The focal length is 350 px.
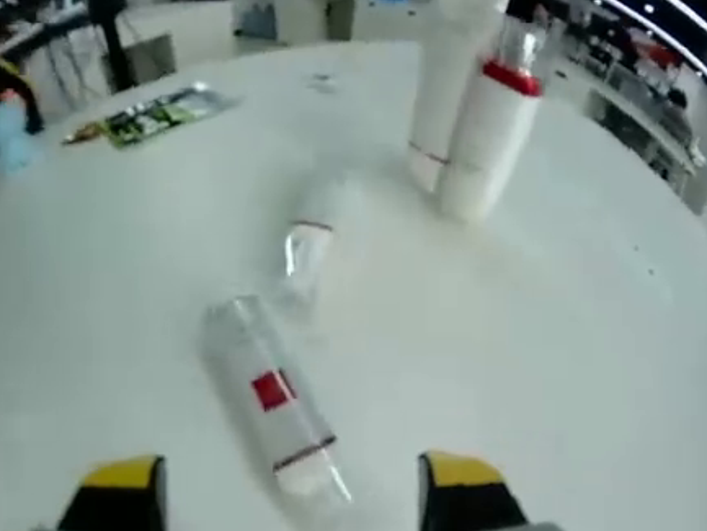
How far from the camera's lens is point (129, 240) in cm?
20.3

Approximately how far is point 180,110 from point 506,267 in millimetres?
384

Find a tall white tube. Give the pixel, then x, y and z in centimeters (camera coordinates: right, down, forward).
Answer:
[443,69], at (6.9, -14.0, 21.1)

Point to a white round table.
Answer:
(616, 410)

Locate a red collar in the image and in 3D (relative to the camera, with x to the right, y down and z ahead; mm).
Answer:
(511,77), at (100, -115, 170)

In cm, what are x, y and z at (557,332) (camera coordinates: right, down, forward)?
(14.5, 4.1, 20.5)

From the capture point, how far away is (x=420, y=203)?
266mm

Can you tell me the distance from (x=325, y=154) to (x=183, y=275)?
0.556ft

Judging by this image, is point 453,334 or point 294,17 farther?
point 294,17

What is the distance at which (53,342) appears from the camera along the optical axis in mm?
144

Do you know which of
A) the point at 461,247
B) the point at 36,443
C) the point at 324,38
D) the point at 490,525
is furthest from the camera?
the point at 324,38

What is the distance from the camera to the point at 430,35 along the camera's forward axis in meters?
0.206

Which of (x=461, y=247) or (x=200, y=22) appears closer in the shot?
(x=461, y=247)

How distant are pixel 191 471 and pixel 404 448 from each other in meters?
0.100

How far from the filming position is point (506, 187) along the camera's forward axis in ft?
1.020

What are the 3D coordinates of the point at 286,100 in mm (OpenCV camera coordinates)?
(-73, -204, 379)

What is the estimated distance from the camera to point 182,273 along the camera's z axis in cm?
19.1

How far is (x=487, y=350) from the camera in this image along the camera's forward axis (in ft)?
0.614

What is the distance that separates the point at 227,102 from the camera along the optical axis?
37.0 cm

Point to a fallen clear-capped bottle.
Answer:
(271, 414)

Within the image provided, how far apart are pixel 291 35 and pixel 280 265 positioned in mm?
3769
